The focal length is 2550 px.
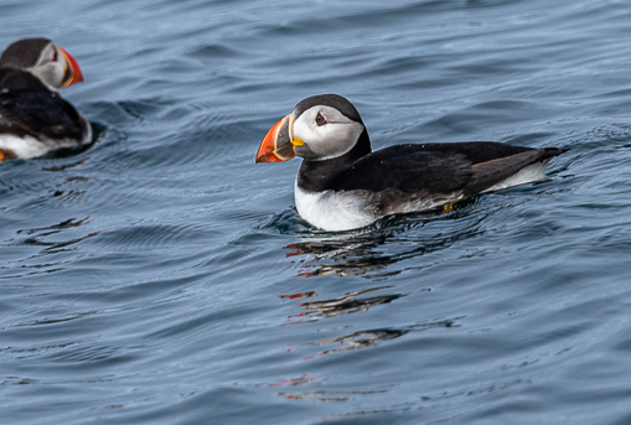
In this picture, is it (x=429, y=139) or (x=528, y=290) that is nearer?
(x=528, y=290)

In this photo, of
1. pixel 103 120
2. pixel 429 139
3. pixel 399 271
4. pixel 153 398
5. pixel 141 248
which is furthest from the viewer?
pixel 103 120

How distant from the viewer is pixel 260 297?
1288 cm

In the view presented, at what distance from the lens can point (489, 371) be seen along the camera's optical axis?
9805 mm

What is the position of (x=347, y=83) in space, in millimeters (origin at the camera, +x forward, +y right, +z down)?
(21236, 269, -1075)

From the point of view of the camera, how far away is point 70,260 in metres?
14.9

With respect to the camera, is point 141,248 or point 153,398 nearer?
point 153,398

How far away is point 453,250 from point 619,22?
9.70m

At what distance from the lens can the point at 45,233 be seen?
16.2 m

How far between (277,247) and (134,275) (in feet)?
2.74

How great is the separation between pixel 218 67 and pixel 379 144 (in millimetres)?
5295

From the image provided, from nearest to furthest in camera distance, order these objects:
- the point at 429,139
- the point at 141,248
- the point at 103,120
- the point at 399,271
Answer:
1. the point at 399,271
2. the point at 141,248
3. the point at 429,139
4. the point at 103,120

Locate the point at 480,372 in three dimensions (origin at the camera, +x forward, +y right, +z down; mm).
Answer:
(9828, 635, 616)

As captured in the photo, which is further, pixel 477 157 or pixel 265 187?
pixel 265 187

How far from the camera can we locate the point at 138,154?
19.6 meters

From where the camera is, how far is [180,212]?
1650 cm

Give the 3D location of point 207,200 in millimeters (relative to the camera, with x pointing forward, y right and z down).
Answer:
(16974, -719, -83)

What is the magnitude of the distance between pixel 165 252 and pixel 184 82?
7800 millimetres

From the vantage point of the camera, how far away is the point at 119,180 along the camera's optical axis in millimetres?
18509

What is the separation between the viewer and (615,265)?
11.5 metres

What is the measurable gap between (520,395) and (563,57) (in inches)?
461

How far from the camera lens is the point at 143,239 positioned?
15.5m

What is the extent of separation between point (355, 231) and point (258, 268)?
2.17ft
